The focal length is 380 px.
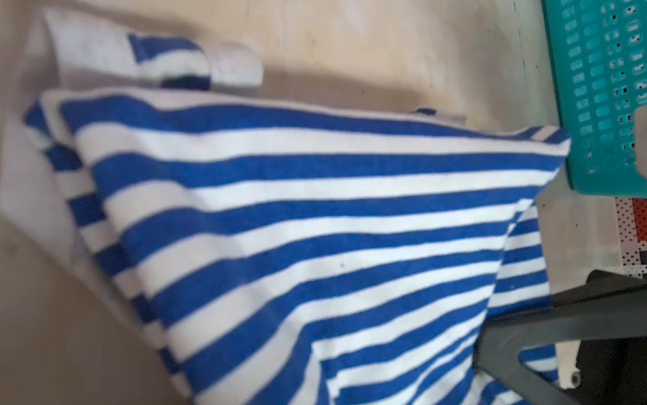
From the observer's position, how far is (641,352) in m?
0.148

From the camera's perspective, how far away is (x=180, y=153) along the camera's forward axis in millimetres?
71

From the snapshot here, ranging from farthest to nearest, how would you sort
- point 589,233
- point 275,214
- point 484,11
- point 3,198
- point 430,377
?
point 589,233 → point 484,11 → point 430,377 → point 275,214 → point 3,198

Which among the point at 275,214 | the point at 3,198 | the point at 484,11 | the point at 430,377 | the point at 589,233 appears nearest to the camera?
the point at 3,198

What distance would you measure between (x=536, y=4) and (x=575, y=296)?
0.287 m

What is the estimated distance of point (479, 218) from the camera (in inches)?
4.88

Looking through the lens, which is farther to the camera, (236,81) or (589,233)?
(589,233)

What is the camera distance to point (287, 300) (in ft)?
0.284

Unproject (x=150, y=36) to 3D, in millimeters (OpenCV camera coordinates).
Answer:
(-36, -32, 81)

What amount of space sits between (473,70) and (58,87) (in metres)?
0.209

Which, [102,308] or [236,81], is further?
[236,81]

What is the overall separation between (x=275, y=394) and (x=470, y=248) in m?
0.084

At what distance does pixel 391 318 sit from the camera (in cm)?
10.8

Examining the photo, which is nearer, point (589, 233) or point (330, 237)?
point (330, 237)

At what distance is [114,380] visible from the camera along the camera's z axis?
69mm

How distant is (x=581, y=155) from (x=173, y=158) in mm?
382

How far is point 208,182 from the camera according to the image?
0.246 ft

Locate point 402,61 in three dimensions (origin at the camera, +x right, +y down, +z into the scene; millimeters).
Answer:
(32, -53, 166)

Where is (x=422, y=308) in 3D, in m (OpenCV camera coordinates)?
(0.030, 0.031, 0.116)

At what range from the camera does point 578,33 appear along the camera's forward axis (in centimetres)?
34.9

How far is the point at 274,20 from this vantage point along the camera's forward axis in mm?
114

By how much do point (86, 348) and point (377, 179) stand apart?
0.074 m

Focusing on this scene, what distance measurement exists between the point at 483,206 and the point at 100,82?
0.107m
